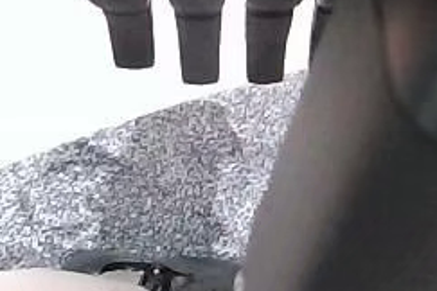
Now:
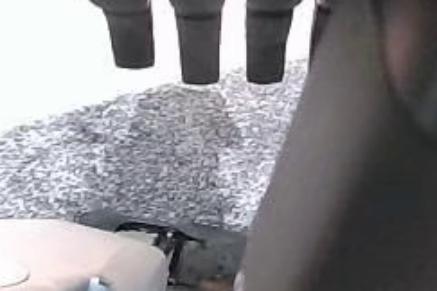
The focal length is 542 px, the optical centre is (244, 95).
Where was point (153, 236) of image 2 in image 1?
[140, 274]
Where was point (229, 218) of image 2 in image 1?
[217, 247]
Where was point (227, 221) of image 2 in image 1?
[215, 251]
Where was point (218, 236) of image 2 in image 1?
[206, 268]
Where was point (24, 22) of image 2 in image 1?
out of view
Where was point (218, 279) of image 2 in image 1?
out of view
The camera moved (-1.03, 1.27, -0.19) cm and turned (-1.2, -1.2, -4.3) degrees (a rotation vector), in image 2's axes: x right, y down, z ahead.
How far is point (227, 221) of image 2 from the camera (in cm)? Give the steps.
Same point in image 1: (215, 251)
Lens distortion: small
Corrected for the turn = (215, 251) rotated by (1.2, 1.2, 4.3) degrees = (215, 236)
Parallax in y = 236 - 221 = 15 px
Pixels from centre = 236 - 95 = 141 px
Depth = (focal length * move down - pixels from centre * move ahead) / parallax = (542 * 1.27 - 141 * (-0.19)) / 15 = (688.34 - (-26.79)) / 15 = 715.13 / 15 = 47.7 cm
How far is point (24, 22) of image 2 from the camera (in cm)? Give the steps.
Same point in image 1: out of view, so can't triangulate
Depth by eye ~ 50.1 cm
